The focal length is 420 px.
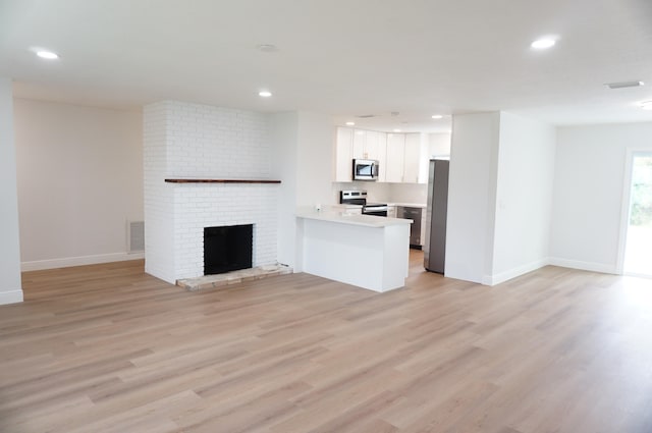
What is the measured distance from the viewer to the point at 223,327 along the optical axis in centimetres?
414

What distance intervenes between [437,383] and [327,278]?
126 inches

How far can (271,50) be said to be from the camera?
10.4ft

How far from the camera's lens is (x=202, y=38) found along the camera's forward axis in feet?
9.59

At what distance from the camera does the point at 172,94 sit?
16.8 feet

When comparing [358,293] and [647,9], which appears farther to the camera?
[358,293]

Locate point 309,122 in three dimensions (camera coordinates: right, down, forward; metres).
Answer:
(-0.26, -1.42, 6.37)

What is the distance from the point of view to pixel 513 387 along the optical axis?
3.09m

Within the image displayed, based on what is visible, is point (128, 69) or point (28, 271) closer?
point (128, 69)

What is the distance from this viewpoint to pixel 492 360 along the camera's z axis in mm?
3566

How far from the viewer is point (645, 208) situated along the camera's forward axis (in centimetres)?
676

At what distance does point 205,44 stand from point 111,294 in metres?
3.47

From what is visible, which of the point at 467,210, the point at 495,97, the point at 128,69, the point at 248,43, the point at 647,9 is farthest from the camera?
the point at 467,210

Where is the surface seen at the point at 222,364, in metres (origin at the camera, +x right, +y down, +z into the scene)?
(-0.82, 1.18, 3.34)

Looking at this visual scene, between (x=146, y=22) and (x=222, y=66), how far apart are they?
1.08 metres

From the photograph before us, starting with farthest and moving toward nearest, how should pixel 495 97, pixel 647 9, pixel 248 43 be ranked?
pixel 495 97 > pixel 248 43 > pixel 647 9

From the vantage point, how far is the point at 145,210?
619 cm

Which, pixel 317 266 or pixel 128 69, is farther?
pixel 317 266

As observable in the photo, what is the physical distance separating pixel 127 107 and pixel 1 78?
6.81 ft

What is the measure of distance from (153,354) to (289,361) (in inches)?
45.0

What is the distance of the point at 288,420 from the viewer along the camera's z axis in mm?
2588

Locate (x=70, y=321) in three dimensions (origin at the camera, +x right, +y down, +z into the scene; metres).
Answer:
(-2.54, 1.04, 4.18)

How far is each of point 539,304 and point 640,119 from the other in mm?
3514
